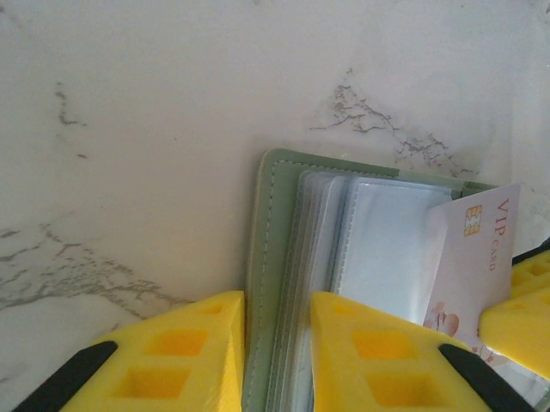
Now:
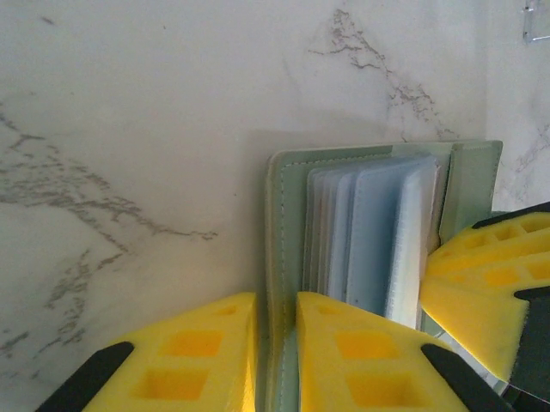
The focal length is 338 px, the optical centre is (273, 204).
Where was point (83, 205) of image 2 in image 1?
[113, 290]
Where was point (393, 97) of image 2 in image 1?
[400, 151]
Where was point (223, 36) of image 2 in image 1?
[228, 134]
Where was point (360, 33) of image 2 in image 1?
[363, 101]
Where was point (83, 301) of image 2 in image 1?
hidden
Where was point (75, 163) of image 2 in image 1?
[105, 259]
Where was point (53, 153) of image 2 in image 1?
[88, 254]
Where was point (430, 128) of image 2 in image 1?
[443, 172]
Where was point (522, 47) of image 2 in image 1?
out of view
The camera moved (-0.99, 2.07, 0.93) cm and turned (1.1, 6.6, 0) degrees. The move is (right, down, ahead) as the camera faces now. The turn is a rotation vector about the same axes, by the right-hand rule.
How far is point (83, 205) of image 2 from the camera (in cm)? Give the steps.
In image 1: (113, 290)
Lens distortion: small
With the camera's turn undone = (113, 290) rotated by (-1.1, -6.6, 0) degrees = (61, 303)
Parallax in y = 303 − 205 = 98 px
Pixels from centre = 303 − 204 = 99 px
Depth = (focal length × move down − pixels from centre × move ahead) / parallax = (338 × 2.07 − 99 × 0.93) / 98 = (699.66 − 92.07) / 98 = 607.59 / 98 = 6.2 cm
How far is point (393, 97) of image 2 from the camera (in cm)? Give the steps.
In image 1: (400, 151)
Lens distortion: small
With the camera's turn undone = (400, 151) rotated by (-1.1, -6.6, 0) degrees = (357, 159)
Parallax in y = 159 − 97 = 62 px
Pixels from centre = 159 − 204 = -45 px
Depth = (focal length × move down − pixels from centre × move ahead) / parallax = (338 × 2.07 − (-45) × 0.93) / 62 = (699.66 − (-41.85)) / 62 = 741.51 / 62 = 12.0 cm
